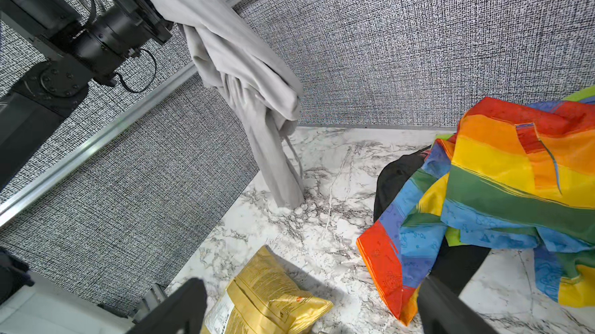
How far off are the gripper fingertips from the rainbow-striped cloth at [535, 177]? A rough figure will do.
398 mm

